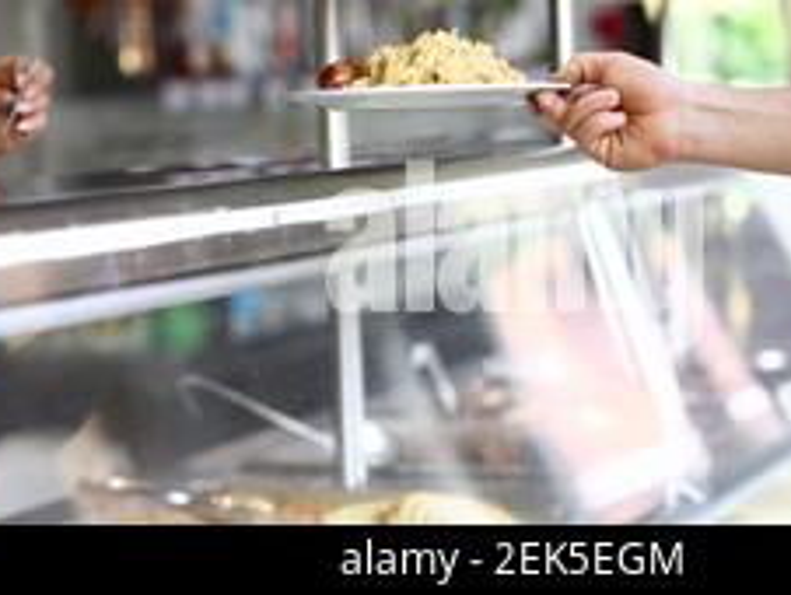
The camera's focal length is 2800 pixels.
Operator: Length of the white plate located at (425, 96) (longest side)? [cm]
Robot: It comes to about 20.6 centimetres.
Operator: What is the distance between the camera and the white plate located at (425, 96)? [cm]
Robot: Looks like 207.6 centimetres.
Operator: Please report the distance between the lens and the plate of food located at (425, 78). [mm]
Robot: About 2089 millimetres.
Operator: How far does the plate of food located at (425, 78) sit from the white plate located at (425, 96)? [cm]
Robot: ~1.9 centimetres
